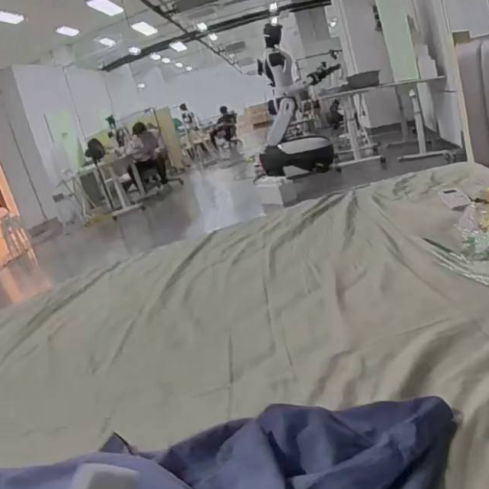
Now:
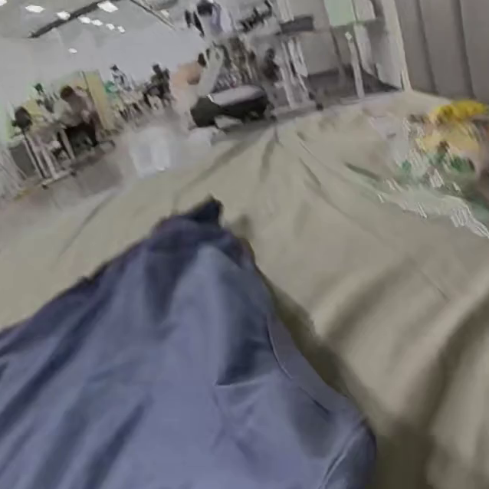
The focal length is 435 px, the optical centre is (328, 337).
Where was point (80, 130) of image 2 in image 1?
[150, 166]
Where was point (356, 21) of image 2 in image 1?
[419, 78]
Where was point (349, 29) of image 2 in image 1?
[412, 86]
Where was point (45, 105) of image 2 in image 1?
[117, 138]
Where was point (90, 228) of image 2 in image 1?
[190, 269]
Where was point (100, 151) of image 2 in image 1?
[169, 188]
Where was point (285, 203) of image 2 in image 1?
[370, 266]
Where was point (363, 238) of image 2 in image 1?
[437, 301]
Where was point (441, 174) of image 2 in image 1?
out of view
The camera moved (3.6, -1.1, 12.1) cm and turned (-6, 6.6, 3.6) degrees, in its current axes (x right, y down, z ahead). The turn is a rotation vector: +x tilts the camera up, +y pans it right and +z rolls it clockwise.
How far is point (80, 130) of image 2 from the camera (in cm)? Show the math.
Same point in image 1: (150, 166)
Lens distortion: too large to triangulate
Depth ≈ 478.6 cm
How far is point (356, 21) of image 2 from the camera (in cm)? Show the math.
Same point in image 1: (419, 78)
Lens distortion: too large to triangulate
Depth ≈ 297.6 cm
